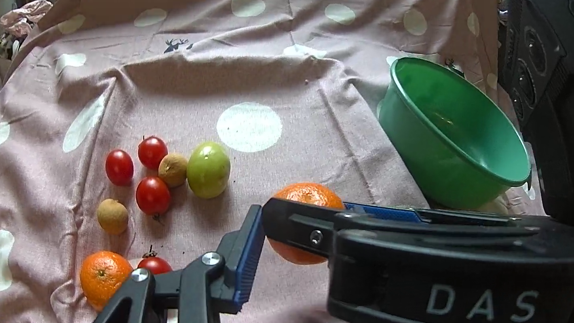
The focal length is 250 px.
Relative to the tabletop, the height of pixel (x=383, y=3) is 0.067 metres.
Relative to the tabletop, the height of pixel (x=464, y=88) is 0.062 metres.
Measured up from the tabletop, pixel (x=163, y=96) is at 0.000 metres.
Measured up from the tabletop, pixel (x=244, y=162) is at 0.000 metres.
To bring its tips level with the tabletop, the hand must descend 0.059 metres.
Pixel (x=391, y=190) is 0.024 metres above the tabletop.
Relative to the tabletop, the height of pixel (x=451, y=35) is 0.069 metres.
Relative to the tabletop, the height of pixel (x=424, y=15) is 0.079 metres.
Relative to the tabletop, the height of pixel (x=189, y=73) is 0.018 metres.
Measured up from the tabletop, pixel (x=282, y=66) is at 0.022 metres.
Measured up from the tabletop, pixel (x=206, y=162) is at 0.030 metres.
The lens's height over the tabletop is 0.178 metres.
